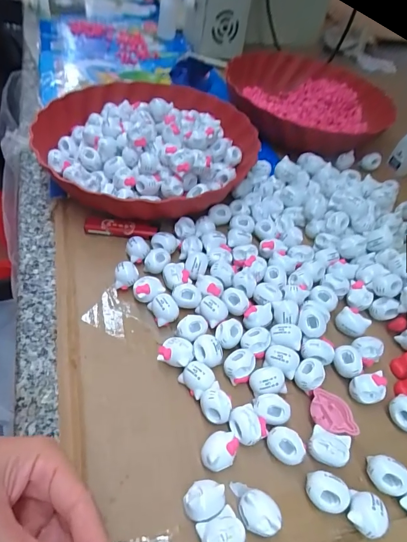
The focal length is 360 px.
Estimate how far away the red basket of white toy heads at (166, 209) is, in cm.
41.0
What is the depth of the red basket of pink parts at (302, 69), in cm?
53.5
